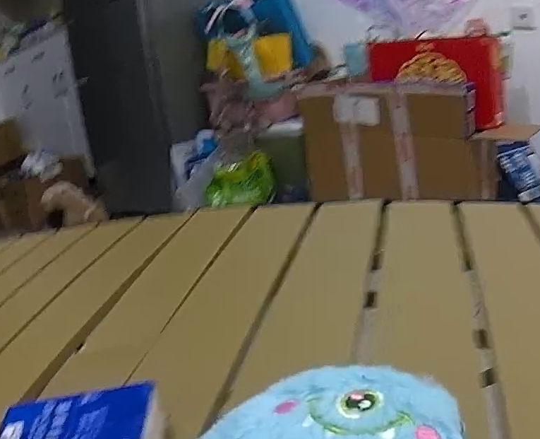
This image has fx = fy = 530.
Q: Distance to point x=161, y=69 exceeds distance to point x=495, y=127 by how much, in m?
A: 0.61
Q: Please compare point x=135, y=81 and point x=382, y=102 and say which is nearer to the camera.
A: point x=382, y=102
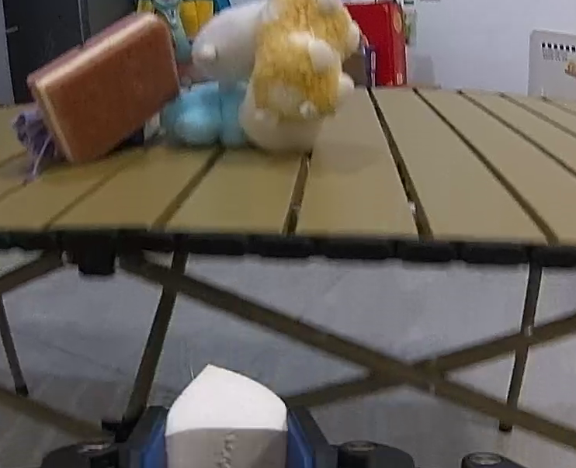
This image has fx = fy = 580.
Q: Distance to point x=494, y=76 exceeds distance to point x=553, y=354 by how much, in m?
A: 1.01
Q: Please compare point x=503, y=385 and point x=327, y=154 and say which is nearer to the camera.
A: point x=327, y=154
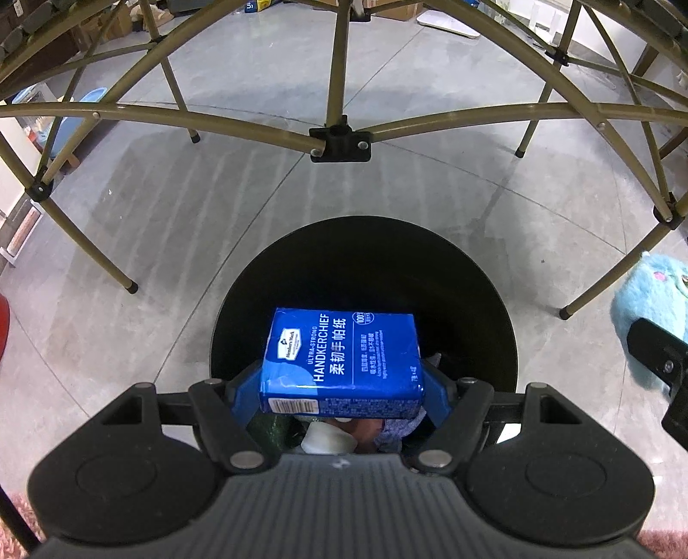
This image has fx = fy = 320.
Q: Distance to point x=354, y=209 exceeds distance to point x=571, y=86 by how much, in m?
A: 0.46
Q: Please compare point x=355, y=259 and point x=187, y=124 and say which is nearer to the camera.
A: point x=187, y=124
